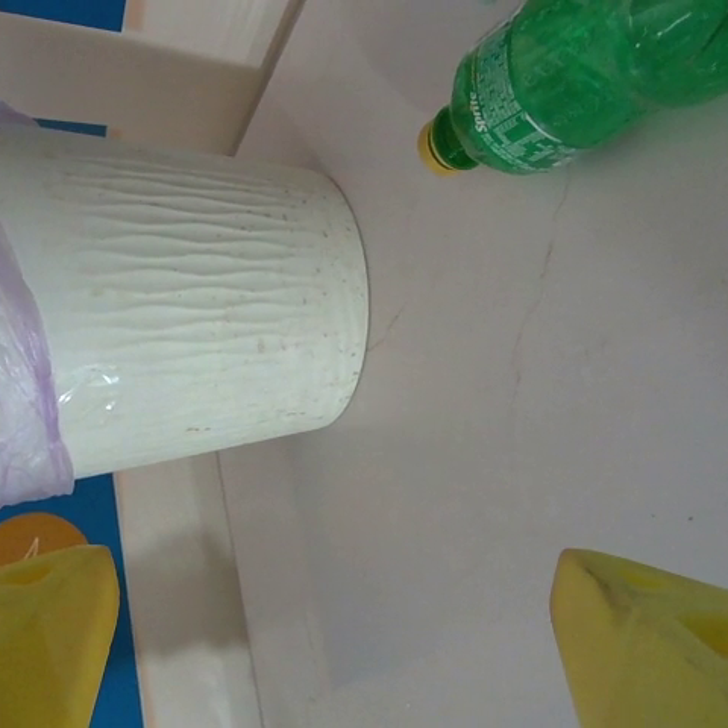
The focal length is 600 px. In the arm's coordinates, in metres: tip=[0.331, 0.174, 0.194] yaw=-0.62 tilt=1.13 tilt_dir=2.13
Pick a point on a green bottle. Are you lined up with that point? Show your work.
Green bottle: pixel (602, 73)
Going straight down, the gripper lands: right of the picture
Offset right in the picture: about -0.058 m
Offset up in the picture: about 0.115 m
Picture right, in the arm's axes = (cos(yaw), sin(yaw)) = (cos(-0.62), sin(-0.62)) = (0.814, -0.581)
Picture up, in the arm's axes = (-sin(yaw), cos(yaw)) = (0.581, 0.814)
Move = offset right * picture right + offset up * picture up = -0.058 * (0.814, -0.581) + 0.115 * (0.581, 0.814) = (0.020, 0.127) m
Target = tip + move = (0.331, 0.174) + (0.020, 0.127) = (0.351, 0.301) m
Distance to move = sqrt(0.020^2 + 0.127^2) = 0.129 m
Lined up (within 0.02 m)? 0.129 >= 0.02, so no
